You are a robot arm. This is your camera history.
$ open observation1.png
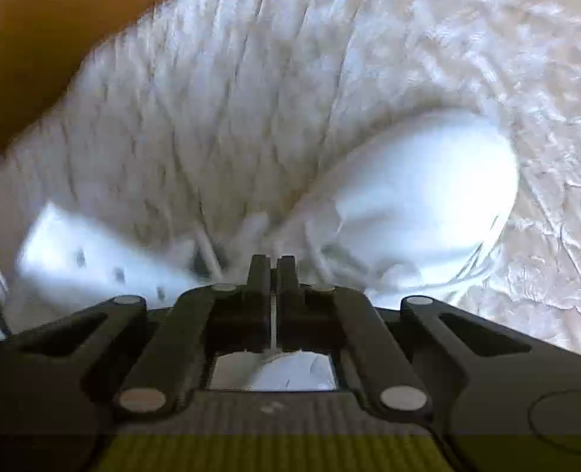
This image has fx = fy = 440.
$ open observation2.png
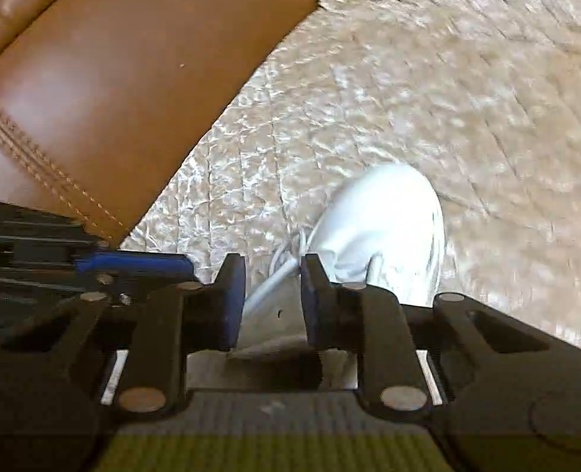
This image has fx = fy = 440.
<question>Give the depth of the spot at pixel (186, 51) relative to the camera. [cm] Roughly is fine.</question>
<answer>53</answer>
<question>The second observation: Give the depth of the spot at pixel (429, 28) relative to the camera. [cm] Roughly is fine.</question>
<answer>52</answer>
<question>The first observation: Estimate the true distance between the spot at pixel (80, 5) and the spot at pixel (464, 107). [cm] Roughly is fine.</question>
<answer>35</answer>
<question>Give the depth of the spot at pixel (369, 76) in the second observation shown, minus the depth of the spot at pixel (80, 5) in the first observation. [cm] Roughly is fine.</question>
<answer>17</answer>
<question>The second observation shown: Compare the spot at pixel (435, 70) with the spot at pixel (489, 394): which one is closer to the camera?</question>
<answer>spot at pixel (489, 394)</answer>
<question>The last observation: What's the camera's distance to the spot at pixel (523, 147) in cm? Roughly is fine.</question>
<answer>38</answer>
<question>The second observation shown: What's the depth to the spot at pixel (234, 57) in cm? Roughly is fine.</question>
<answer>57</answer>
